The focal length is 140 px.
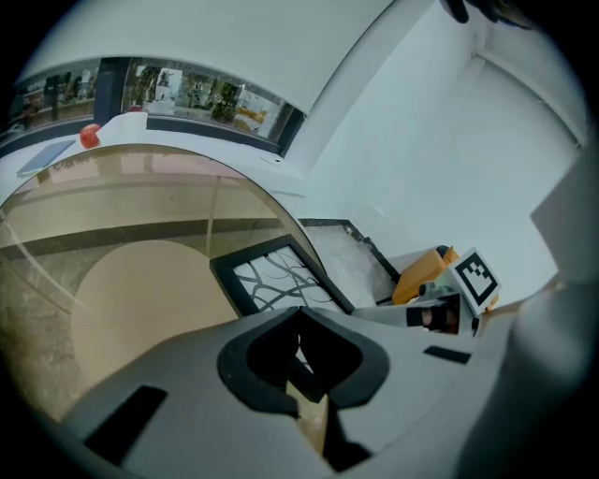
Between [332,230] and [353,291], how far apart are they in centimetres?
63.0

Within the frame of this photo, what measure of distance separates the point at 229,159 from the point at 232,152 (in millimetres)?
97

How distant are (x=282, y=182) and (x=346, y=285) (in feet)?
2.55

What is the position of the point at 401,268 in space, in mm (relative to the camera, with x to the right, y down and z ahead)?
(1087, 300, 1308)

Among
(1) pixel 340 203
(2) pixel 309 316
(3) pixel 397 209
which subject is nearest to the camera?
(2) pixel 309 316

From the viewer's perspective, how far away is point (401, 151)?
93.6 cm

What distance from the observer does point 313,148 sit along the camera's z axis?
2.124ft

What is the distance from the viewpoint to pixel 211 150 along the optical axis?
1.450 ft

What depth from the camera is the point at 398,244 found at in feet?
4.28

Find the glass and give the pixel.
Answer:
(140, 195)

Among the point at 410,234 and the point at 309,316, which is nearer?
the point at 309,316

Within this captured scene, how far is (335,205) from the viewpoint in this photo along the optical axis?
43.92 inches

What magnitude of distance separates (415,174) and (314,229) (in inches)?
45.14

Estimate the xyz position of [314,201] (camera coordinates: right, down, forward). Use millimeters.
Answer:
(105, -256, 920)

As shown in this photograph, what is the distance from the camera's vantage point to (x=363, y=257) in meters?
1.33

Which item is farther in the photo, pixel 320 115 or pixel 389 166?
pixel 389 166

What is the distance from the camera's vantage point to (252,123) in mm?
805

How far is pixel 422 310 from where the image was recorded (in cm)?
9.5
